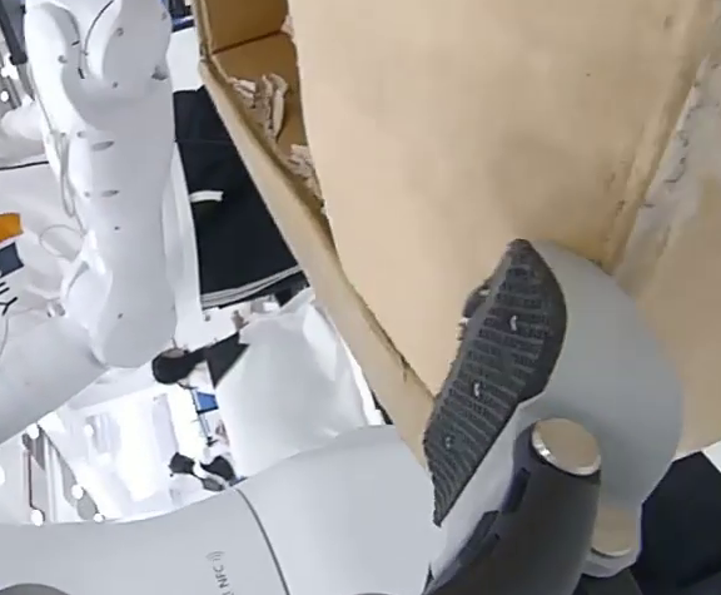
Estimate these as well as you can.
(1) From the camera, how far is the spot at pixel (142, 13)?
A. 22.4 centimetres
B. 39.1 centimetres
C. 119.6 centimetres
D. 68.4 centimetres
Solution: B
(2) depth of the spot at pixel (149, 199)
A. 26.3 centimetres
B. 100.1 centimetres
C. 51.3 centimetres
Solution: C
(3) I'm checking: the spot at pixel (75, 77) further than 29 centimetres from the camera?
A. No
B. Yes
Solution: B
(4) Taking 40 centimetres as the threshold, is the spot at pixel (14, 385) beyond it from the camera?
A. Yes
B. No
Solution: A
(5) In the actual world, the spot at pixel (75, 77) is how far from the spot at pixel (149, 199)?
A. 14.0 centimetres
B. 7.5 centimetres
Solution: A
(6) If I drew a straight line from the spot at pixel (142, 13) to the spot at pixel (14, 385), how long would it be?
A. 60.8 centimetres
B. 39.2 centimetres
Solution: B
